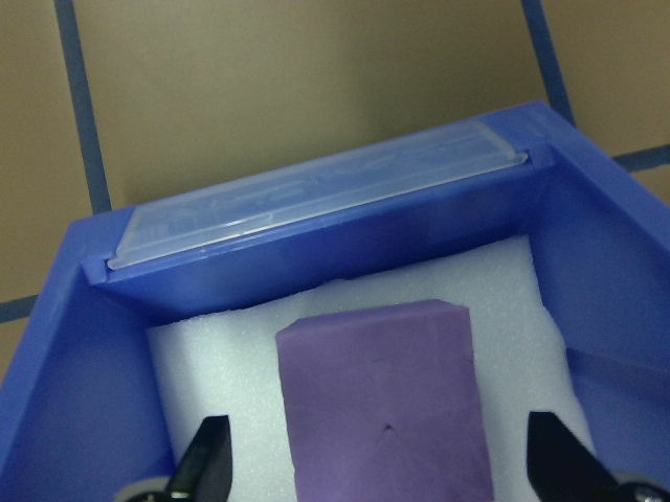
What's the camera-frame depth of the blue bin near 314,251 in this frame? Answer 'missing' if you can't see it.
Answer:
18.9cm
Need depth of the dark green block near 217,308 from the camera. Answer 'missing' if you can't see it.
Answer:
missing
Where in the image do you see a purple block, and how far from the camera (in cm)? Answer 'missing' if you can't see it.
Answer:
382,398, 14.4cm
